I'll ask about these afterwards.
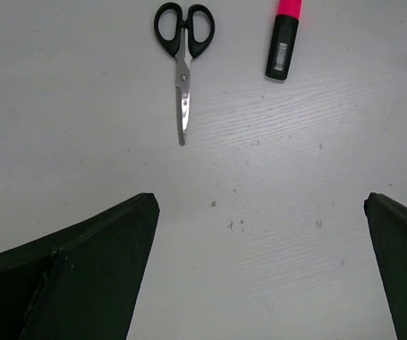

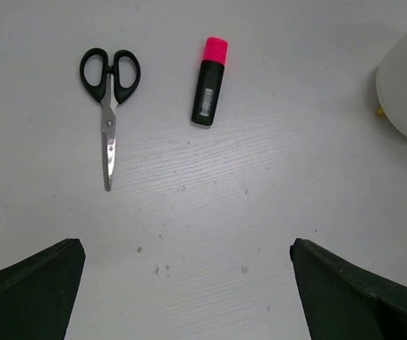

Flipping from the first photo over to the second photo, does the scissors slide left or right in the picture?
left
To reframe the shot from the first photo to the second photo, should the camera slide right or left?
right
